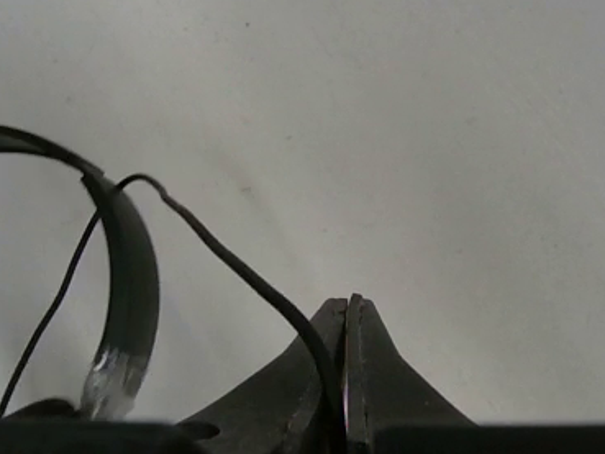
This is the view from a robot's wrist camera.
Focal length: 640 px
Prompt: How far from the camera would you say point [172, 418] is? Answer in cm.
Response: 37.1

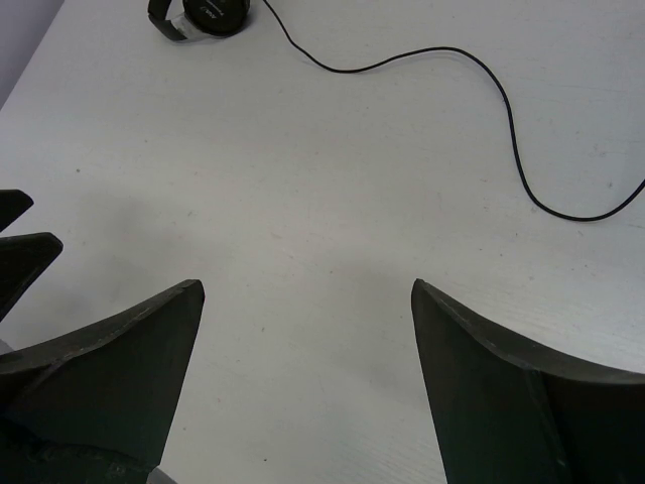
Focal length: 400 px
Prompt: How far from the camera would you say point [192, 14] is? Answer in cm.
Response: 42.5

